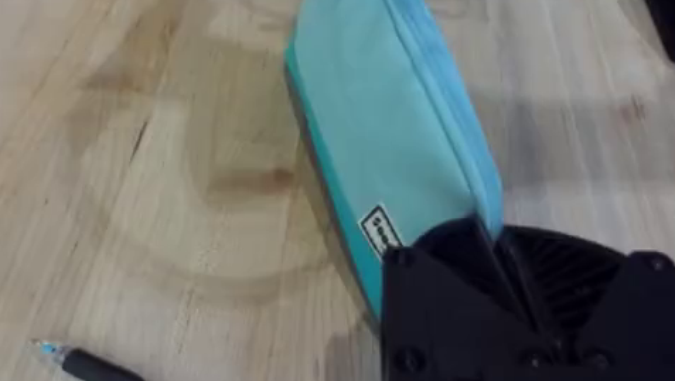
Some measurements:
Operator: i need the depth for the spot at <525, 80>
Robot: 36.7 cm
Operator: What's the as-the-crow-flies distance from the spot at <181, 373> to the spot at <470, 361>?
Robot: 17.6 cm
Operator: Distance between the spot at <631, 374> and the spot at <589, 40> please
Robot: 36.8 cm
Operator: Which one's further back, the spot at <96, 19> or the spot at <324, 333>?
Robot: the spot at <96, 19>
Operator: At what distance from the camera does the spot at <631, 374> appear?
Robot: 9.5 cm
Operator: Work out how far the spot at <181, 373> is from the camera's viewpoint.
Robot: 24.7 cm
